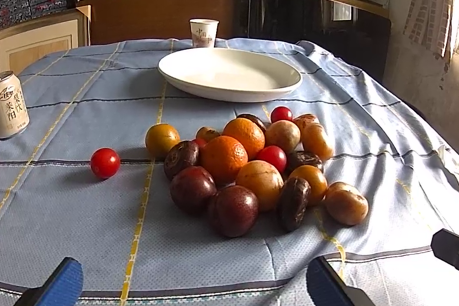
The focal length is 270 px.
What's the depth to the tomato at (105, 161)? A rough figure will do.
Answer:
26 centimeters
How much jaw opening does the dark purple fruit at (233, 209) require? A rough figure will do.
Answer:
4 centimeters
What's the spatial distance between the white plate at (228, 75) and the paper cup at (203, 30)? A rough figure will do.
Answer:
20 centimeters
